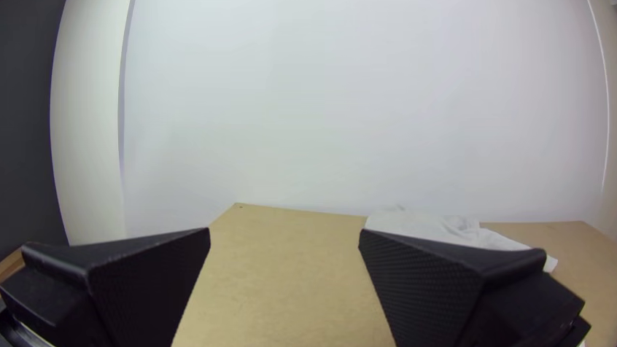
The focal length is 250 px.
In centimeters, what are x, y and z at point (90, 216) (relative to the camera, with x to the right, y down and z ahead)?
(-80.0, 16.8, 66.6)

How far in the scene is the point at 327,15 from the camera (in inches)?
19.18

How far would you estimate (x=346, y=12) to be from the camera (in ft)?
1.58

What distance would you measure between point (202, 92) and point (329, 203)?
39.9 centimetres

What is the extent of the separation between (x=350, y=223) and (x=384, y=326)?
0.30 metres

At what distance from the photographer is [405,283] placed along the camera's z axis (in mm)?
73

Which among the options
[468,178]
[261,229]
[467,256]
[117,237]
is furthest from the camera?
[117,237]

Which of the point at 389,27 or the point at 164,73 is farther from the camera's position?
the point at 164,73

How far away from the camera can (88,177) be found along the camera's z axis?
0.64m

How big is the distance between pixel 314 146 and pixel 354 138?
0.09 metres

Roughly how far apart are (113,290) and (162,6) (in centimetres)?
77.0

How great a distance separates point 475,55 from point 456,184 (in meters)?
0.33

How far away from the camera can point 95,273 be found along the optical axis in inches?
1.40

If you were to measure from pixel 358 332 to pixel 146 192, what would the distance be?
649 millimetres

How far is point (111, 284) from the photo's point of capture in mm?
40

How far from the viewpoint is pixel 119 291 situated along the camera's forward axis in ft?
0.14

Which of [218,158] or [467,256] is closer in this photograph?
[467,256]

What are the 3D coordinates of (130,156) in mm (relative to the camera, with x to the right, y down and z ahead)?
(-505, -48, 592)

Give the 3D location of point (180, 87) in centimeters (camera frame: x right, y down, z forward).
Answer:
(-31.5, -21.7, 54.5)

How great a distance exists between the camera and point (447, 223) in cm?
44.8

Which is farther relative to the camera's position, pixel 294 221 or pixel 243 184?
pixel 243 184

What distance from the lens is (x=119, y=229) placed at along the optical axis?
0.65 meters

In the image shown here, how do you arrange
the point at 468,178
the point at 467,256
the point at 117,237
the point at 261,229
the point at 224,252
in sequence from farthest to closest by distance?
1. the point at 117,237
2. the point at 468,178
3. the point at 261,229
4. the point at 224,252
5. the point at 467,256
